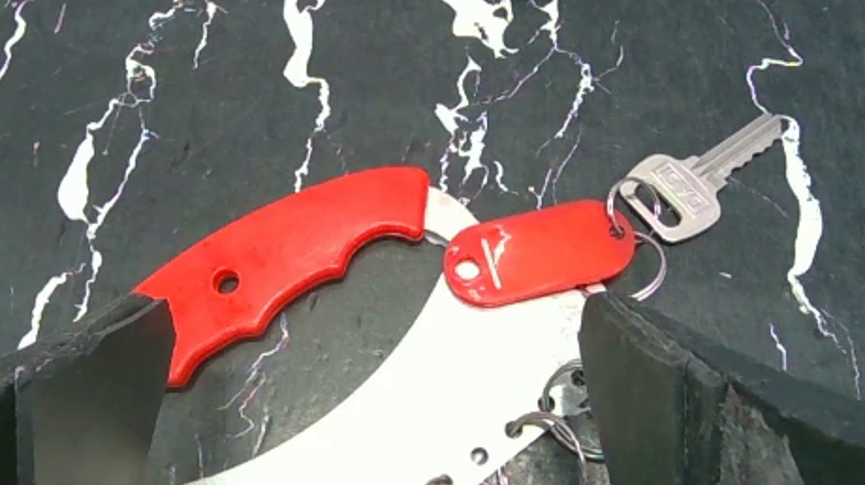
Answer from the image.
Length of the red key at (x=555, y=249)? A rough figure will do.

Roughly 5 cm.

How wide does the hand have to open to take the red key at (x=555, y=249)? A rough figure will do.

Roughly 2 cm.

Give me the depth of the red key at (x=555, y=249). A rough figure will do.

Roughly 19 cm.

